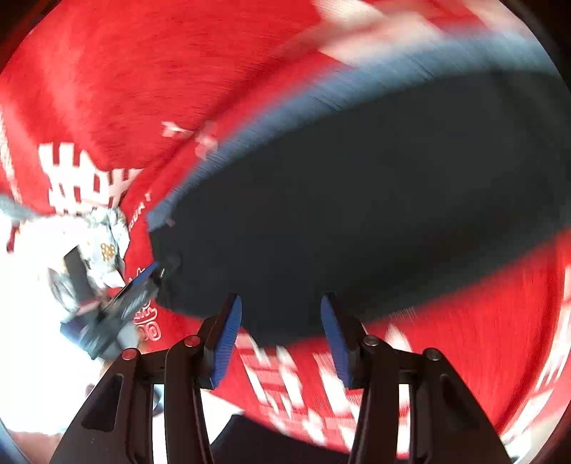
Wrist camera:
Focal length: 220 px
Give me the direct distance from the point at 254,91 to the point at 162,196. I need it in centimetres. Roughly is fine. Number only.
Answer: 23
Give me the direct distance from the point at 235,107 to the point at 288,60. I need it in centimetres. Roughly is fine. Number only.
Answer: 8
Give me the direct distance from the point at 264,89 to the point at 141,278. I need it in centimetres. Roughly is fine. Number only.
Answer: 26
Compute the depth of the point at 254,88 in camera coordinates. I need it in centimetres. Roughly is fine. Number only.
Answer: 20
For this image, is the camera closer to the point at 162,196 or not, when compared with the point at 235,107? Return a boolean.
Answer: false
